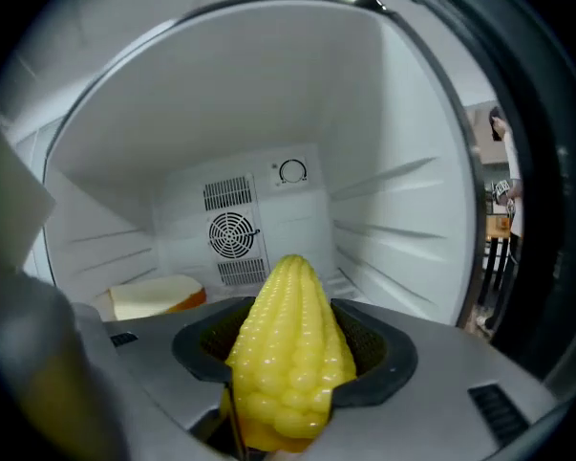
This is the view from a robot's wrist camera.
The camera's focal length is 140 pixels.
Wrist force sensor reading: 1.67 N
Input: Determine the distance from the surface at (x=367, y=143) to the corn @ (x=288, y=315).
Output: Around 0.144 m.
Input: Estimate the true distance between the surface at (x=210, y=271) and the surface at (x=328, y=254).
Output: Around 0.221 m.
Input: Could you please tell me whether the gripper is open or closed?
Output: Partly open, around an object.
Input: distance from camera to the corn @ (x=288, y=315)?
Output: Around 0.087 m.
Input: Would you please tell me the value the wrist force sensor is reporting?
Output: The wrist force sensor reads 1.67 N.
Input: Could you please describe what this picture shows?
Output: A wide-angle wrist camera view shows a yellow corn cob held in a dark gripper in front of an open, white-lined fridge, with a pale, wedge-like item with an orange-brown edge to the left and part of a person in the background on the right.
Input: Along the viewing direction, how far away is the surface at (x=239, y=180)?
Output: Around 0.235 m.
